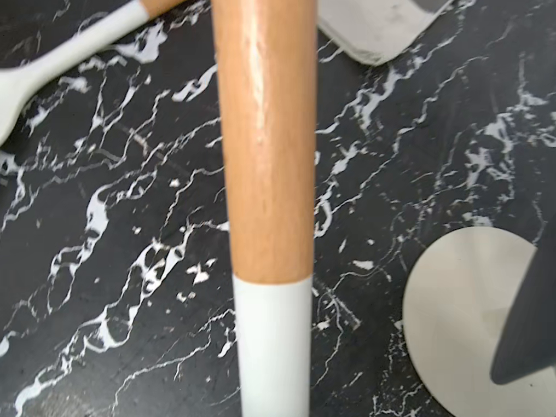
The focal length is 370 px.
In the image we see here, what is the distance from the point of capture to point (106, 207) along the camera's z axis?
26.5cm

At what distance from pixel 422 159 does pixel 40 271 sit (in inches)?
11.61

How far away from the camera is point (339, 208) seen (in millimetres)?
285

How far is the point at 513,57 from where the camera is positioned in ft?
1.140

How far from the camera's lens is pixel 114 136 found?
0.927 ft

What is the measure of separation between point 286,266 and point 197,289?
0.203m

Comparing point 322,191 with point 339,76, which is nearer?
point 322,191

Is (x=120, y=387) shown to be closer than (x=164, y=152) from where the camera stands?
Yes

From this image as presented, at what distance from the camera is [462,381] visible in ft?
0.825

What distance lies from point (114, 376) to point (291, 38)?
0.790 feet

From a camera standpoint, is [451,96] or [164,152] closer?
[164,152]

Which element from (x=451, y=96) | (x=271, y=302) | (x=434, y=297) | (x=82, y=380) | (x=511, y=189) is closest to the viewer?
(x=271, y=302)

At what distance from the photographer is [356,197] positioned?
11.38 inches

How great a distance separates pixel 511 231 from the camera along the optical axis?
11.58 inches

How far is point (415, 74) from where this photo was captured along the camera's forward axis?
0.330 m

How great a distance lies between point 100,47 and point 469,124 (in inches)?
12.19

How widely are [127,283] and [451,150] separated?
0.894ft

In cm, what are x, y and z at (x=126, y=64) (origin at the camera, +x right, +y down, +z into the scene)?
(-12.1, -10.6, 30.3)

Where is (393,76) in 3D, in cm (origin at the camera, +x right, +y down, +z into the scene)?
(10.0, -10.6, 32.7)

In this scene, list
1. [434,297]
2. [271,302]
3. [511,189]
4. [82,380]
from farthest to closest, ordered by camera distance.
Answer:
1. [511,189]
2. [434,297]
3. [82,380]
4. [271,302]

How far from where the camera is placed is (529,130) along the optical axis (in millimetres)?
325

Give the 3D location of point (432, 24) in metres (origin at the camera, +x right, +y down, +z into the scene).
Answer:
(0.143, -0.157, 0.349)

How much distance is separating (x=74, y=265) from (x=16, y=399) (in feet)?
0.271
